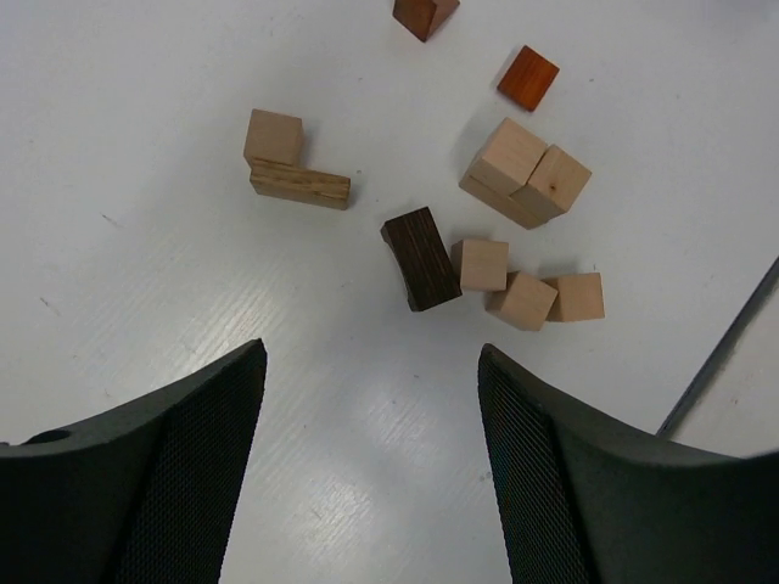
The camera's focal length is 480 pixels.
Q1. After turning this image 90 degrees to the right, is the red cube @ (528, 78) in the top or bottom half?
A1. Bottom

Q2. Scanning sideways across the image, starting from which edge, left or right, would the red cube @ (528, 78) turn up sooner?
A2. Right

